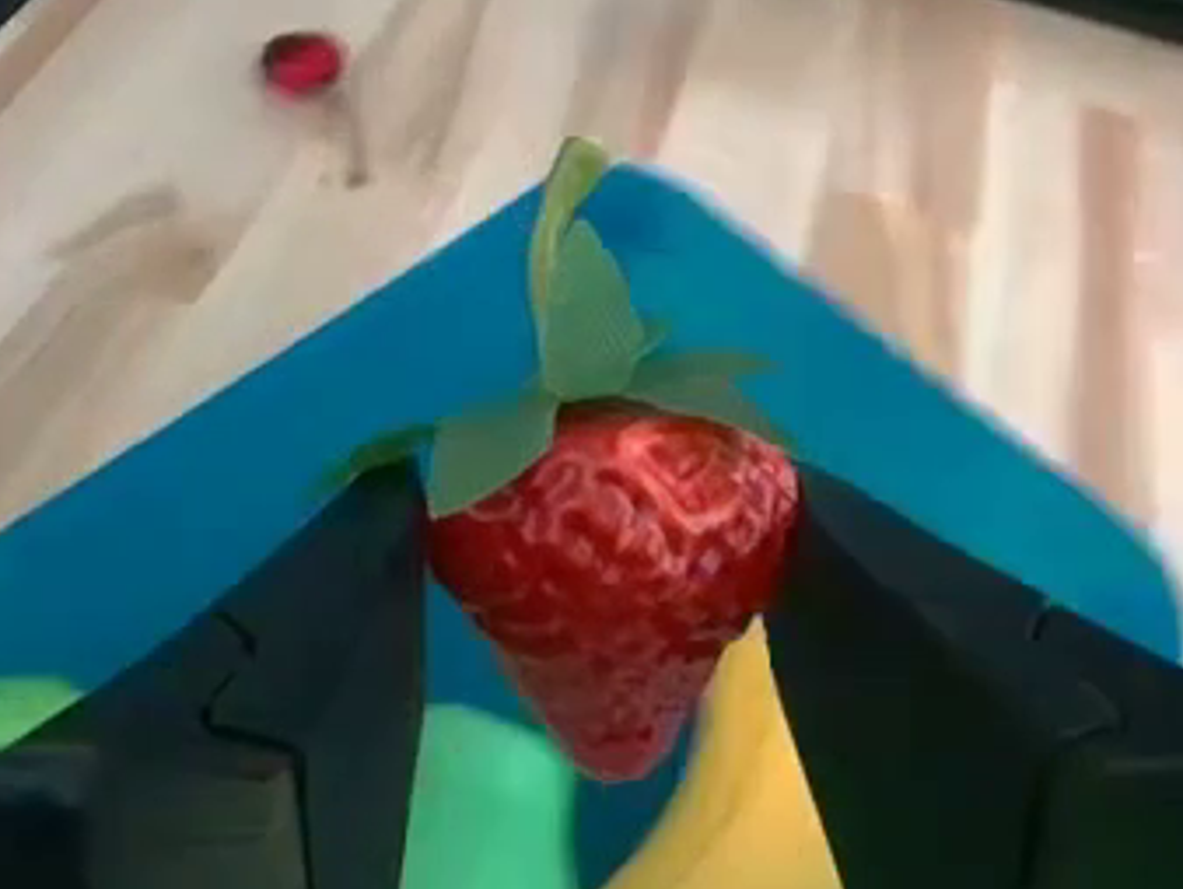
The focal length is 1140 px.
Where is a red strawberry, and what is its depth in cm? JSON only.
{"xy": [607, 565], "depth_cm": 9.0}
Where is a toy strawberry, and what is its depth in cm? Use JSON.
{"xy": [607, 481], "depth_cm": 9.1}
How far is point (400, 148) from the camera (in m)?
0.302
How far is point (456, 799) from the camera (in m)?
0.153
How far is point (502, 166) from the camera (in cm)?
30.2
